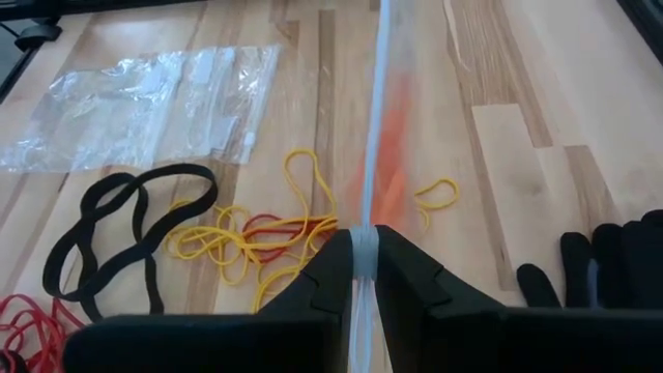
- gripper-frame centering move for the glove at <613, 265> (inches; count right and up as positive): (7, -3)
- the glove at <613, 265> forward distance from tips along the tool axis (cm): 9
